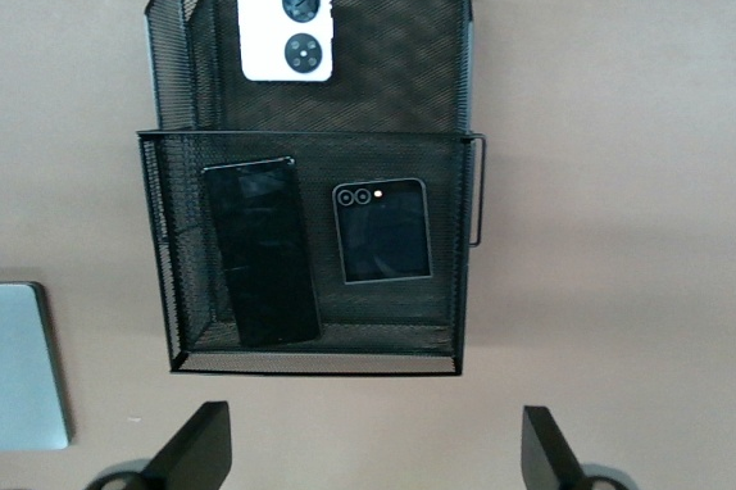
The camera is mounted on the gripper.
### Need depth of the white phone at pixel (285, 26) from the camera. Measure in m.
0.404 meters

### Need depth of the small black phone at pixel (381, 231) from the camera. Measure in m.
0.391 meters

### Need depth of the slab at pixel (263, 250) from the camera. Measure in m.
0.397 meters

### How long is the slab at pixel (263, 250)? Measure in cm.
15.2 centimeters

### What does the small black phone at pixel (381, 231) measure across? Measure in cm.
7.0 centimeters

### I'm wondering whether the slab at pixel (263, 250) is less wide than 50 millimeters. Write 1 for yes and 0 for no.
0

